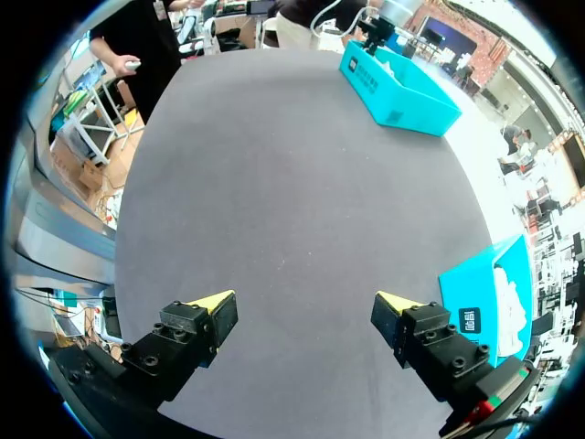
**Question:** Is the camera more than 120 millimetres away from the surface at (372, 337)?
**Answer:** yep

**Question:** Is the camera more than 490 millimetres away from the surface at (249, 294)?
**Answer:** nope

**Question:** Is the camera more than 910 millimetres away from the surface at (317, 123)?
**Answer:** nope

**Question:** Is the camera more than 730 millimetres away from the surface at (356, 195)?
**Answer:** nope

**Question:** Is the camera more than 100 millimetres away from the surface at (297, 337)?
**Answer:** yep

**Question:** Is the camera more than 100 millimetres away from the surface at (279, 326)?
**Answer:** yep

